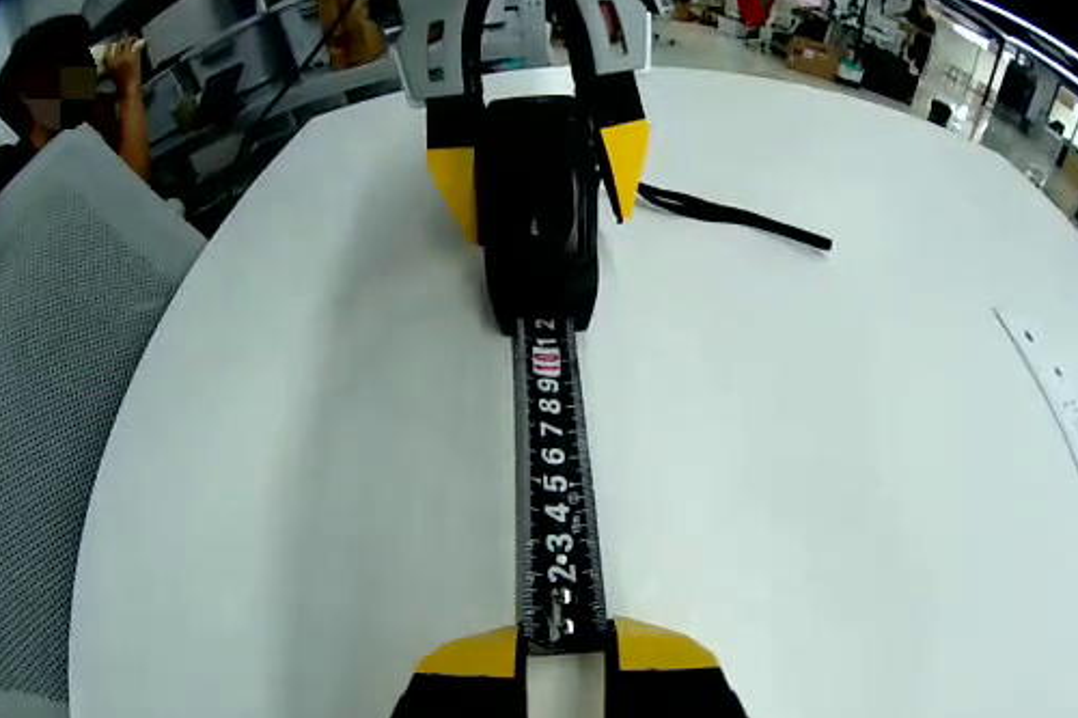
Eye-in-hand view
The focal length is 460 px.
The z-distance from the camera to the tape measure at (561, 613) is 11.8 centimeters.
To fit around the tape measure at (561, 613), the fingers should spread 2.3 centimeters.
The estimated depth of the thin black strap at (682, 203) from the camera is 23.8 centimeters.
